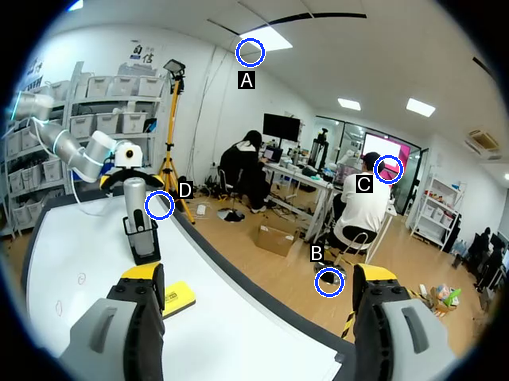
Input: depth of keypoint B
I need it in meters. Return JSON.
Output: {"value_m": 1.33}
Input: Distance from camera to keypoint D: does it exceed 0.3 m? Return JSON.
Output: {"value": true}
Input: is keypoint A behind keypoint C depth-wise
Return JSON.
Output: {"value": true}
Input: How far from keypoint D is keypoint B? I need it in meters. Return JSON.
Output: {"value_m": 1.52}
